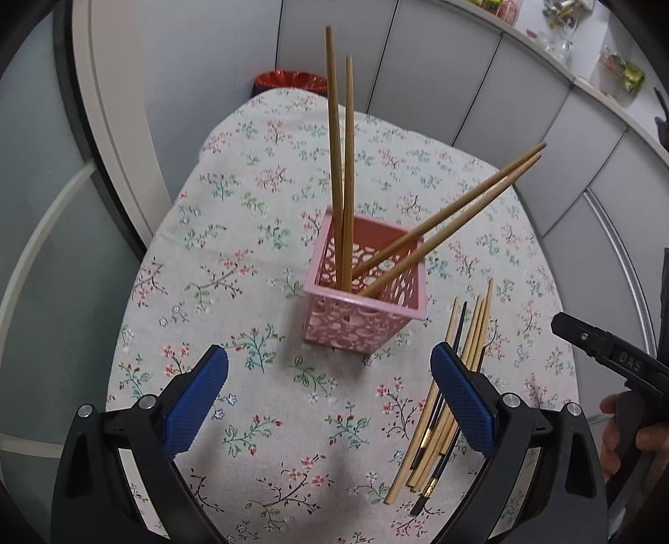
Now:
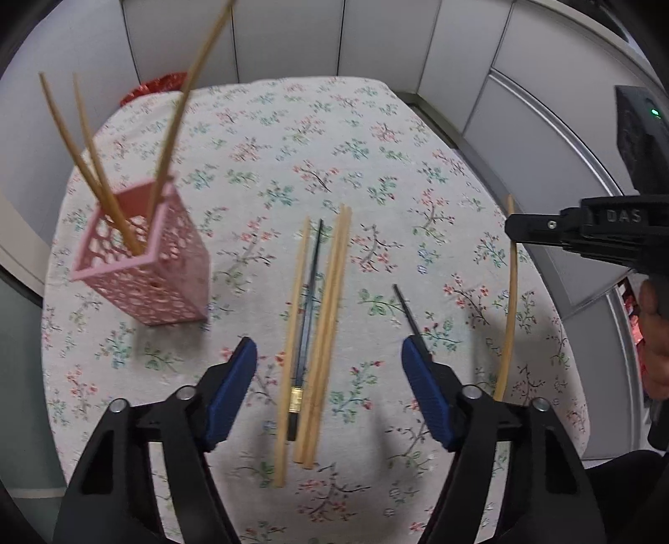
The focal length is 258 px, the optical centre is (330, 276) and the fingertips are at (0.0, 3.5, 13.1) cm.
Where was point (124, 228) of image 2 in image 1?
[348, 253]
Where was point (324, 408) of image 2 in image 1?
[444, 449]
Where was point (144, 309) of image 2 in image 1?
[331, 332]
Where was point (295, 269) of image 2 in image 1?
[444, 337]
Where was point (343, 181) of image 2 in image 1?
[481, 273]
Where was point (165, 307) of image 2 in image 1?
[353, 338]
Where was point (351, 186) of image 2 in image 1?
[486, 279]
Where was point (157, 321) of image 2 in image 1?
[322, 341]
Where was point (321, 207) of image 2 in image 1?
[465, 290]
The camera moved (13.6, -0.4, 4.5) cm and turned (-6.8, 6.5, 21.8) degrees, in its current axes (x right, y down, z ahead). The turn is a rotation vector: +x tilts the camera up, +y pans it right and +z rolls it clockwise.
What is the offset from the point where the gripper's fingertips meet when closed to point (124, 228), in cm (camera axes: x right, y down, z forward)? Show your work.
In image 1: (348, 253)
Lens distortion: too large to triangulate
Depth ≈ 14.6 cm
Right of the camera ≈ -15.5 cm
Down from the camera ≈ -3.6 cm
Offset = (right, down, depth) − fingertips = (-15.5, -3.6, 14.6) − (0.0, 3.5, 13.1) = (-15.5, -7.1, 1.5) cm
Between the fingers? no
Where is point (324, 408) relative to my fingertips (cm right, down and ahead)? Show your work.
In image 1: (444, 449)
Lens distortion: too large to triangulate
Depth ≈ 17.4 cm
Right of the camera ≈ -0.4 cm
Down from the camera ≈ 9.8 cm
Offset = (right, down, depth) − fingertips = (-0.4, 9.8, 17.4) − (0.0, 3.5, 13.1) = (-0.4, 6.3, 4.3) cm
Between the fingers? no
